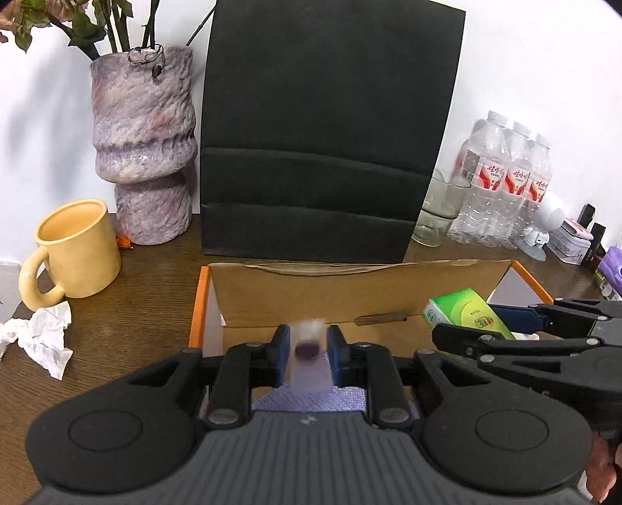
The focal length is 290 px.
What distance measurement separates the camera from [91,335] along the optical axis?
21.3 cm

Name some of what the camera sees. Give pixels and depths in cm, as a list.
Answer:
- yellow mug [76, 249]: 21.5 cm
- purple vase [146, 144]: 25.0 cm
- orange cardboard box [342, 289]: 24.7 cm
- black bag [327, 132]: 27.2 cm

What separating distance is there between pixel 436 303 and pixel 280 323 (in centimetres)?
13.7

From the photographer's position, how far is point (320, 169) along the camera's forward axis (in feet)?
0.964

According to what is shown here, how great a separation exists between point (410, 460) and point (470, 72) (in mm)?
477

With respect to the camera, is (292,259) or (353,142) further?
(292,259)

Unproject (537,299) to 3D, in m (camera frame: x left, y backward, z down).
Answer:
(-0.245, -0.240, 0.042)

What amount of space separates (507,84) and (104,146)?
0.569 meters

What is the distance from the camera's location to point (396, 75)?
236mm

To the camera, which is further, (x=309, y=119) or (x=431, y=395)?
(x=309, y=119)

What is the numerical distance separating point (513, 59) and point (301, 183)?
0.416 m

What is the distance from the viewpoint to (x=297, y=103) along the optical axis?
253 mm

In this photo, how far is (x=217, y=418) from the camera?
0.058m

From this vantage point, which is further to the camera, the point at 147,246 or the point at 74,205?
the point at 147,246

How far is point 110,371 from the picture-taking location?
7.49 inches

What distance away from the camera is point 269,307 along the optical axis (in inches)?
9.57

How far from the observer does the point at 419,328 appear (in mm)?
276

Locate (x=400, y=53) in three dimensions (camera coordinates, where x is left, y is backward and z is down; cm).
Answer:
(-8.9, -22.2, -20.3)
